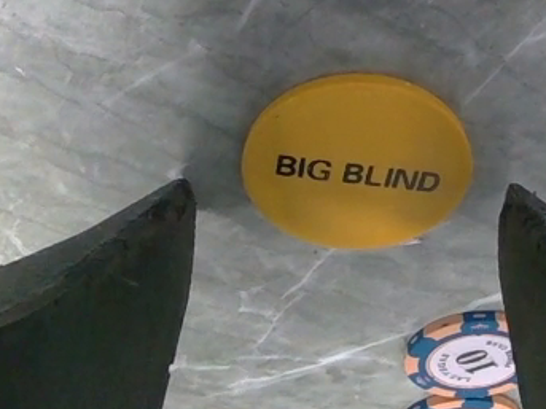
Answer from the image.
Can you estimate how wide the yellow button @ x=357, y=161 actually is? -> 4.8 centimetres.
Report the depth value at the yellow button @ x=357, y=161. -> 14.2 centimetres.
